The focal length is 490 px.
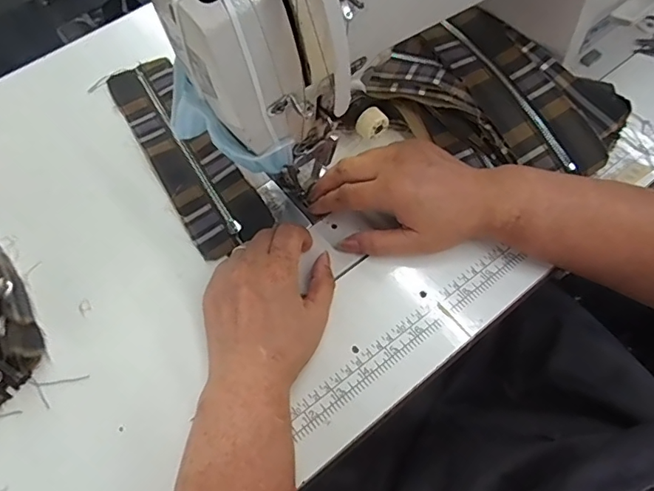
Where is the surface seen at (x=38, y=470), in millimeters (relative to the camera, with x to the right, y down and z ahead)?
(-200, 157, 359)

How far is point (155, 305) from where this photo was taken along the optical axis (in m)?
0.412

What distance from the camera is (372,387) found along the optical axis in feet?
1.186

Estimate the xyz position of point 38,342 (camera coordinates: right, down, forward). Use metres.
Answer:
(-0.222, 0.075, 0.398)

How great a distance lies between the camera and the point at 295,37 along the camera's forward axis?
10.58 inches

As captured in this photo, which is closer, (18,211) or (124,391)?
(124,391)

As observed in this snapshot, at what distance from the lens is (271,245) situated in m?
0.363

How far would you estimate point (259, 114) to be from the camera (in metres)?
0.293

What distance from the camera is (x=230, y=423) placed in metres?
0.312

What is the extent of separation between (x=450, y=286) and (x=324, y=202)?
125mm

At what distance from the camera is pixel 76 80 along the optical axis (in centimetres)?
53.9

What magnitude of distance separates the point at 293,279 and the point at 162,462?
156mm

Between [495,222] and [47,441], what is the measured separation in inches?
14.29

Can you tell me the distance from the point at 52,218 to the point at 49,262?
0.154ft

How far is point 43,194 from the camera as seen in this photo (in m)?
0.480

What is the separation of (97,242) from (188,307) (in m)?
0.112

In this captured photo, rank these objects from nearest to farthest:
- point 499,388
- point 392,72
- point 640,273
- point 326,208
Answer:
point 640,273 → point 326,208 → point 392,72 → point 499,388

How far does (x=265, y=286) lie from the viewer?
0.346 meters

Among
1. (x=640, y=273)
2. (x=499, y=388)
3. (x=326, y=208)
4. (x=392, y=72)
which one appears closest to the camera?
(x=640, y=273)

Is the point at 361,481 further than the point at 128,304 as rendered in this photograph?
Yes

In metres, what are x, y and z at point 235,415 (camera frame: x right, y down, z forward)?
(-0.057, 0.107, 0.314)

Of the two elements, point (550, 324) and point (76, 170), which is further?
point (550, 324)

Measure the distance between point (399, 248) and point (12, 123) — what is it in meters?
0.415
